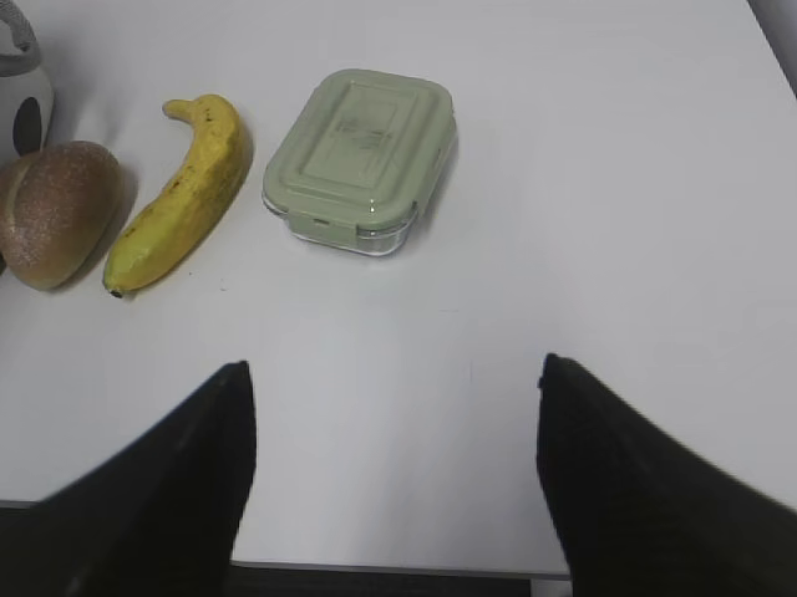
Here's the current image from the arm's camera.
In standard image coordinates, is the x value of the banana less than half the image width?
Answer: yes
Gripper yanks the banana sideways, camera view: which way does it go, left or right?
Answer: right
